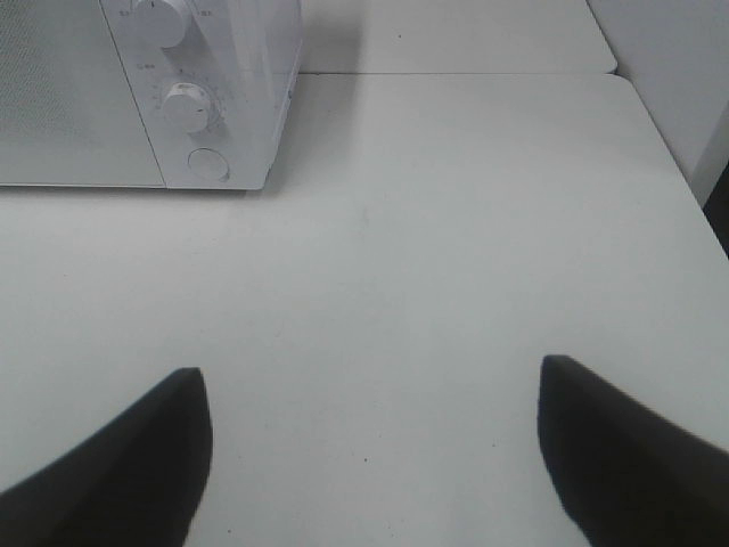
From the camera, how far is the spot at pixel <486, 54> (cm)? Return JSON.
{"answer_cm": 75.1}
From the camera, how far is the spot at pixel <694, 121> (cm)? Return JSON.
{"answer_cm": 53.8}
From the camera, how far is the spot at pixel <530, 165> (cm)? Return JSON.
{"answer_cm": 59.5}
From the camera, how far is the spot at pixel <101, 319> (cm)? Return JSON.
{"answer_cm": 44.7}
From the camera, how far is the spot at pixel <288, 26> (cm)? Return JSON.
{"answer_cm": 60.0}
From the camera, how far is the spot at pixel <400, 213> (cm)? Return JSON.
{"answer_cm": 53.9}
